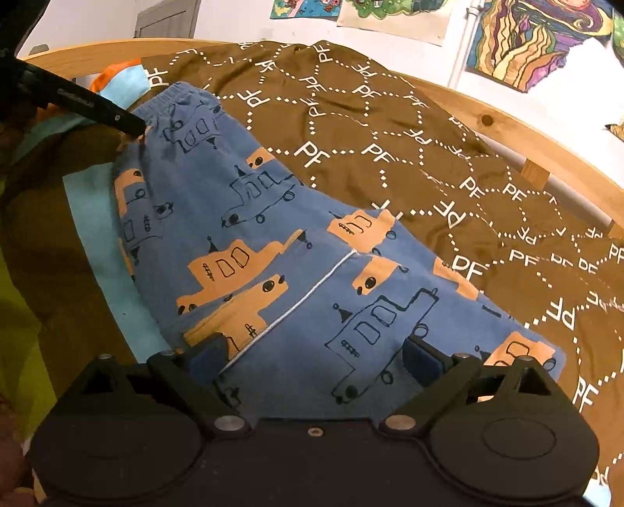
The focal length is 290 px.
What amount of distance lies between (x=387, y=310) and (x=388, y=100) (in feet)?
1.03

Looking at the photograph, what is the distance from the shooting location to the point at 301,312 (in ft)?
0.59

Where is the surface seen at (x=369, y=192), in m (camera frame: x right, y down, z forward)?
(0.052, -0.075, 0.277)

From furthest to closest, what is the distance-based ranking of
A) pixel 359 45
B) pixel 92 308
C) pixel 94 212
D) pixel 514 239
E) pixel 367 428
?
1. pixel 359 45
2. pixel 514 239
3. pixel 94 212
4. pixel 92 308
5. pixel 367 428

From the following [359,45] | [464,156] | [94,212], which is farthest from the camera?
[359,45]

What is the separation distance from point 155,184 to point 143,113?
87 millimetres

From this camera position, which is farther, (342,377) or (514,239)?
(514,239)

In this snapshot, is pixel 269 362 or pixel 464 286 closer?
pixel 269 362

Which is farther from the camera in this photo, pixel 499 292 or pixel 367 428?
pixel 499 292

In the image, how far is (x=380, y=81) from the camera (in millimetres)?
367

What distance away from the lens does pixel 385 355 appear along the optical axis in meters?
0.17

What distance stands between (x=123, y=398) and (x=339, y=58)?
48.4cm

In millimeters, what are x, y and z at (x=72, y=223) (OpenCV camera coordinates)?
(-189, -35, 165)

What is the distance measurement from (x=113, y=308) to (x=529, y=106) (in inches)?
24.83

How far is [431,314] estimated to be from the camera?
0.587 ft

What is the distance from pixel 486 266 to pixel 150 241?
0.926 ft

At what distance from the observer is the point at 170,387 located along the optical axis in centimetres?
6.8

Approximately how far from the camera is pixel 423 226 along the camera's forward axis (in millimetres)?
264

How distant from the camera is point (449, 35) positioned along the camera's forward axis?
1.246 ft

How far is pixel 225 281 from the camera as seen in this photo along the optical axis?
196mm

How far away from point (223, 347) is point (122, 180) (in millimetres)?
180

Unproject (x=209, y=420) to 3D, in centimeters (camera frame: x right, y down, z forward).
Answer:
(-2.4, 3.3, 5.5)

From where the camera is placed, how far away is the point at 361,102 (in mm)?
345
